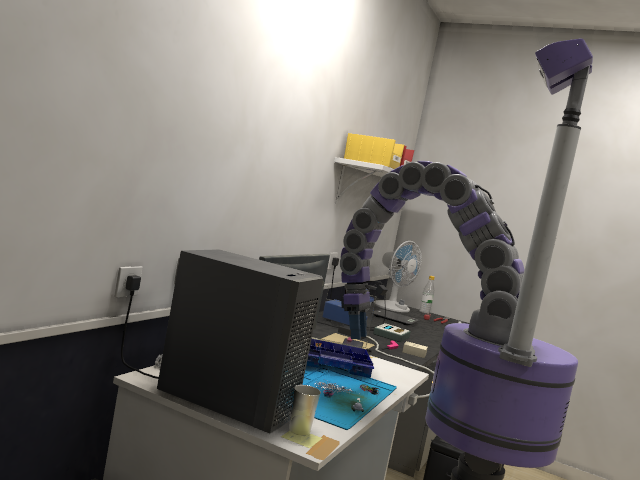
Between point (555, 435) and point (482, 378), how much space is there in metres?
0.236

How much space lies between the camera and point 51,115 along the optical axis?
1256mm

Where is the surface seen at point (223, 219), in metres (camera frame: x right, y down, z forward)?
(-0.326, -0.069, 1.920)

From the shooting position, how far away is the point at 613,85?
10.271ft

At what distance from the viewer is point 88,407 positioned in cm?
153.8

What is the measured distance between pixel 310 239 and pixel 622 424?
204.6 centimetres

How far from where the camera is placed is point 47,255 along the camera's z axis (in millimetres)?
1324

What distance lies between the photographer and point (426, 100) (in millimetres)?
3579

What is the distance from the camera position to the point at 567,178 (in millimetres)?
1301

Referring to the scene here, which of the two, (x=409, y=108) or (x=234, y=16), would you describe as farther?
(x=409, y=108)

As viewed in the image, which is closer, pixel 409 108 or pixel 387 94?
pixel 387 94

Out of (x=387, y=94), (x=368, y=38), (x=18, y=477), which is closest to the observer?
(x=18, y=477)

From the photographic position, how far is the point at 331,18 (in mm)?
2293

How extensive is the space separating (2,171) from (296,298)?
0.675 meters

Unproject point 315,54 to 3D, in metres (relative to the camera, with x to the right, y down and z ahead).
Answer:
(-0.018, -0.730, 2.239)

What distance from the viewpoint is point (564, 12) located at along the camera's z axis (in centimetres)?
301.6

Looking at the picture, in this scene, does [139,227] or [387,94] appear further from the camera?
[387,94]

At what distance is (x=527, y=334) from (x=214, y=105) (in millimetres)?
1112

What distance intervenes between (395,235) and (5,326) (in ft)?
8.741

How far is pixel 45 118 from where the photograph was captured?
48.99 inches

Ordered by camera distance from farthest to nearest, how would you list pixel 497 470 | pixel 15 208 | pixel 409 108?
pixel 409 108, pixel 497 470, pixel 15 208

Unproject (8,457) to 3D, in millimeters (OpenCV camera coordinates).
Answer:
(-734, 513, 1341)

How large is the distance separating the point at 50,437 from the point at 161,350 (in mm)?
408
